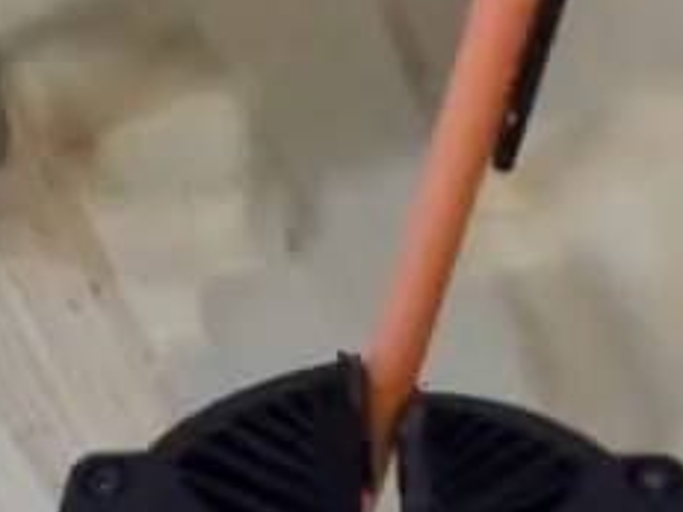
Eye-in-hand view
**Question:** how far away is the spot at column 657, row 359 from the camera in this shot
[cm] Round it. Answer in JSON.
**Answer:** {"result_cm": 31}

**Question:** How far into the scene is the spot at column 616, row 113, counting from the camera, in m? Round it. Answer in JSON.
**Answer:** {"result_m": 0.29}

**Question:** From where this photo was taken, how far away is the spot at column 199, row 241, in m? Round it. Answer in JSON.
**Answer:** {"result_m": 0.29}

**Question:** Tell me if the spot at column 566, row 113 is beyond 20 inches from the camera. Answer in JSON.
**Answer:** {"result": false}

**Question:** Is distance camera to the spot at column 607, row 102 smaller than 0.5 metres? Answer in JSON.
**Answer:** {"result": true}

